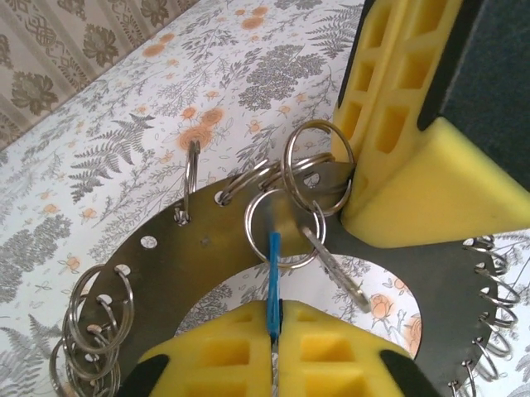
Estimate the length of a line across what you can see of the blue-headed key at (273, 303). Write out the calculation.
True span ≈ 2.6 cm
Edge pixels: (273, 232), (273, 343)
Span in the image = 343 − 232 = 111 px
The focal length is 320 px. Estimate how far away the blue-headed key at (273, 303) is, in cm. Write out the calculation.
Depth = focal length × true span ÷ span in the image = 320 × 2.6 ÷ 111 = 7.5 cm
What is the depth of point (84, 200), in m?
0.384
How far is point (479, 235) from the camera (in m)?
0.070
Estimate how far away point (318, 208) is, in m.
0.080
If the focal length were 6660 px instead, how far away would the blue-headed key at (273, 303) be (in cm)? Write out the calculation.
Depth = focal length × true span ÷ span in the image = 6660 × 2.6 ÷ 111 = 156.0 cm
